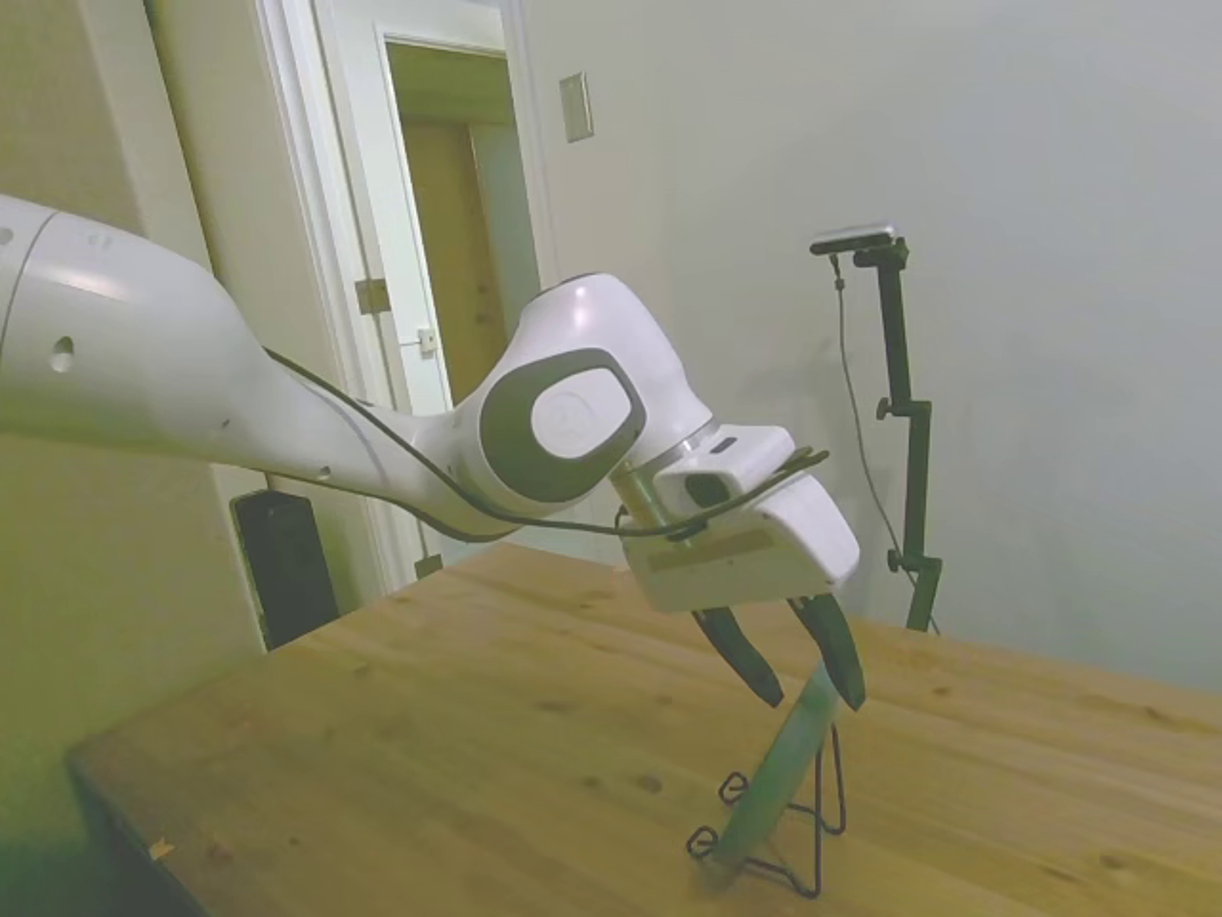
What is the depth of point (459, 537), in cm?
55.0
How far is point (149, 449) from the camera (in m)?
0.386
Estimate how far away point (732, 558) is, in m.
0.516
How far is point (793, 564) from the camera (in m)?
0.476
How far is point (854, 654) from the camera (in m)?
0.516
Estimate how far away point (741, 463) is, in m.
0.462
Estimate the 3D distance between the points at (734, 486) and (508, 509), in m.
0.139
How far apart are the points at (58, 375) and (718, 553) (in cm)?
38.5
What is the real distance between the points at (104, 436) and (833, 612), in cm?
43.4
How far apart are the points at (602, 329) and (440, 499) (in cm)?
15.9
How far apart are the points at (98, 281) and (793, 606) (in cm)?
42.9
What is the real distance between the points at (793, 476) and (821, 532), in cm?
3.9
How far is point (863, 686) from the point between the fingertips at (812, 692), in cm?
4.8
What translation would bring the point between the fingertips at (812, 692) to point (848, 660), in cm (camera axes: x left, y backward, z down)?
-1.3, 4.5, -3.6
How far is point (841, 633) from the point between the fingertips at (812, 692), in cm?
7.3
